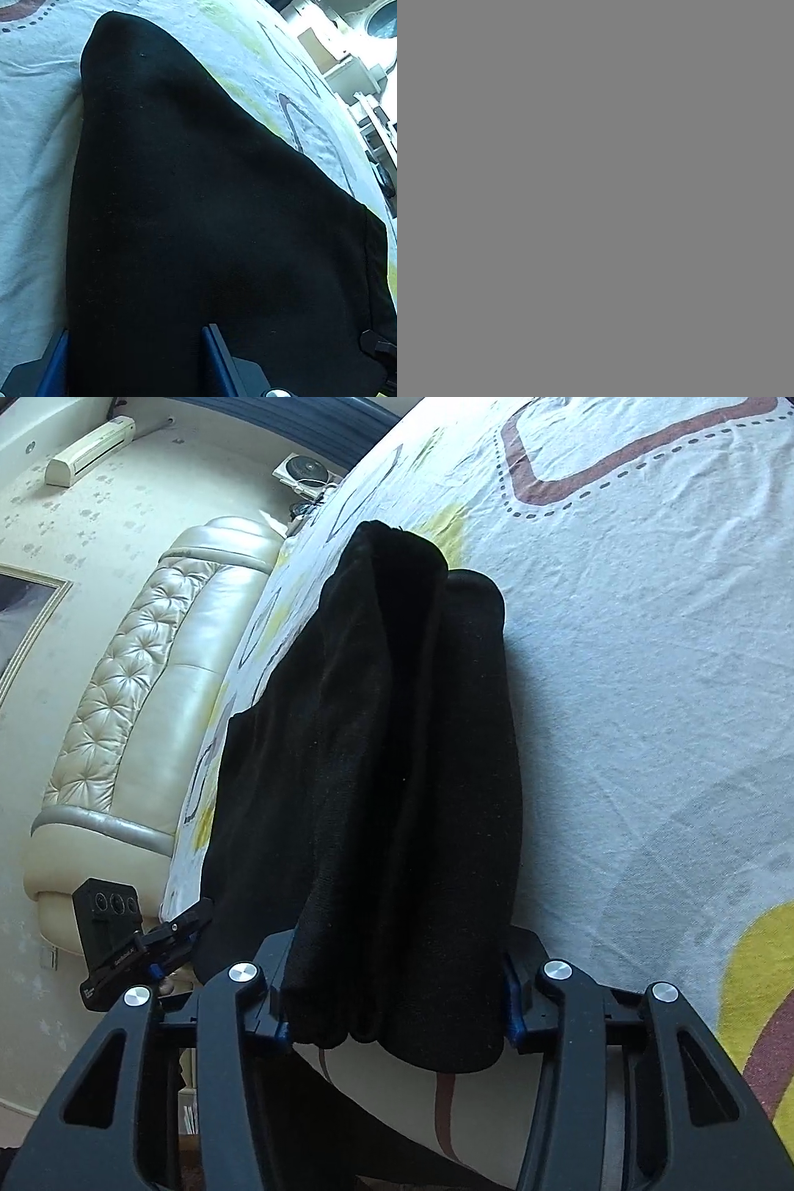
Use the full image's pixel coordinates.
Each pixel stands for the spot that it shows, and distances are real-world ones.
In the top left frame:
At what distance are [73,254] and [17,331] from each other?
36 mm

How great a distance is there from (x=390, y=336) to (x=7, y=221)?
0.981ft

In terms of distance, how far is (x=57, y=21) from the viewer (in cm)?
22.1

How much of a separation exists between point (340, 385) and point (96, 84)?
0.731ft

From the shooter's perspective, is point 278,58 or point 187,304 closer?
point 187,304

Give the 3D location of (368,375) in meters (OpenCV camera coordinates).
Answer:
(0.132, 0.122, 0.208)

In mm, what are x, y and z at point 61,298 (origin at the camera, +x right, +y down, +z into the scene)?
(-53, 39, 123)

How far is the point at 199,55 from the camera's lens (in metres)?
0.38

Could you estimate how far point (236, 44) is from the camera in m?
0.54

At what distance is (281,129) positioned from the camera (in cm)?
44.2

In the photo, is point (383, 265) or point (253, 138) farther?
point (383, 265)

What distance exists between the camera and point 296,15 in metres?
2.65

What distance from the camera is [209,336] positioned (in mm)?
111

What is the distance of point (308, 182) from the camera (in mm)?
258

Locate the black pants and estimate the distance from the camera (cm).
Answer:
(193, 233), 14.1 cm

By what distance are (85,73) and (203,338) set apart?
0.482ft

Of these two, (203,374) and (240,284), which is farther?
(240,284)

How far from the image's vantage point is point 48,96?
0.17 meters
